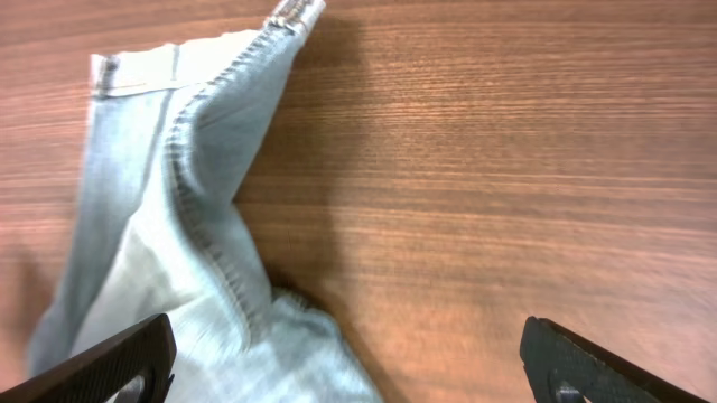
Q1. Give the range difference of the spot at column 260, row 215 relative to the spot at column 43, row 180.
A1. -4.4 centimetres.

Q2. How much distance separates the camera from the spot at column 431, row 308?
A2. 21.1 centimetres.

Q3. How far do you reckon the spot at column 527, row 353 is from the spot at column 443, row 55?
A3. 18.6 centimetres.

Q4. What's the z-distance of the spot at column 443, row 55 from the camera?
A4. 22.6 centimetres.

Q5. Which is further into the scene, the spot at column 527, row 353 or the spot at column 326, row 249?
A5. The spot at column 326, row 249.

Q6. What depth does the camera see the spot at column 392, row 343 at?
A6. 21.4 centimetres.

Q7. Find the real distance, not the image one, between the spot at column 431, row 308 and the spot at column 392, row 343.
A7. 3.1 centimetres.

